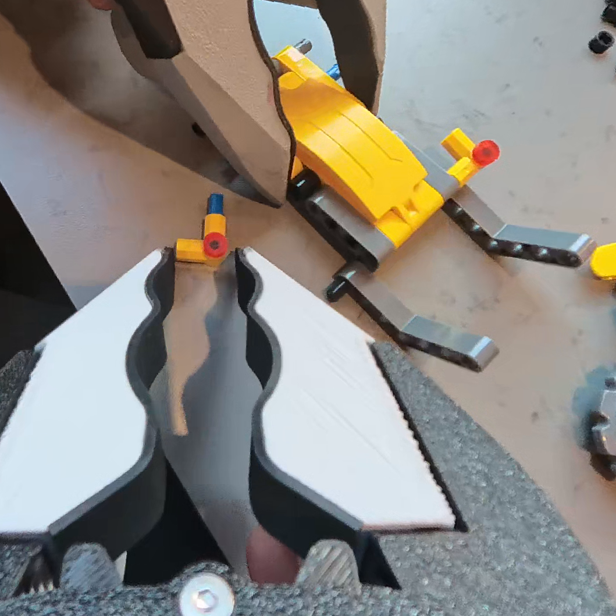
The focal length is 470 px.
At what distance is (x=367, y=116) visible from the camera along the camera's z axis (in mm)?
155

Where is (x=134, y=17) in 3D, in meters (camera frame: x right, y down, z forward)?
(-0.040, -0.065, 0.098)

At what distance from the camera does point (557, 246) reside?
16.1 cm

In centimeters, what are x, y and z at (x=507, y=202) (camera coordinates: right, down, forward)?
(6.7, -3.8, 18.9)

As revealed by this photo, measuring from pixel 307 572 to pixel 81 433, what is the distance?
4.0 cm

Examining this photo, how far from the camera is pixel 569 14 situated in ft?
0.708

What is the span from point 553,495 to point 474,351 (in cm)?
5.9

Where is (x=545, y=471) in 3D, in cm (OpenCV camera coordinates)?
(7.1, 5.2, 17.0)

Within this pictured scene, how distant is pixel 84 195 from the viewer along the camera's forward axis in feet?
0.473

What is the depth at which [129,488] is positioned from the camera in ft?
0.211

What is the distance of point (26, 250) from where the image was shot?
26.4 centimetres

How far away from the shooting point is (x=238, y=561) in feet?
0.447

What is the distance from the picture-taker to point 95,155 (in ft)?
0.486

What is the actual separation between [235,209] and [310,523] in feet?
0.371

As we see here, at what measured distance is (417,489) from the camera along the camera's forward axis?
74mm
